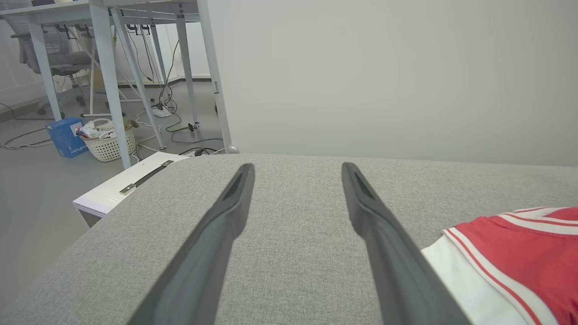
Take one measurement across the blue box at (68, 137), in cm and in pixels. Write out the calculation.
True span ≈ 20.8 cm
Edges: (62, 119), (75, 155)
Apparent span = √((75 - 62)² + (155 - 119)²) = 38 px
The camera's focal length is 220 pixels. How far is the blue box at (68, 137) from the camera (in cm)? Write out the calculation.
Depth = focal length · true span / apparent span = 220 · 20.8 / 38 = 120.4 cm
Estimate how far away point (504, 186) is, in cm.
32.6
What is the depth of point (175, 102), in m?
2.12
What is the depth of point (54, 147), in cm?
137.4
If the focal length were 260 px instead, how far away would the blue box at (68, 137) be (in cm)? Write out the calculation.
Depth = focal length · true span / apparent span = 260 · 20.8 / 38 = 142.3 cm
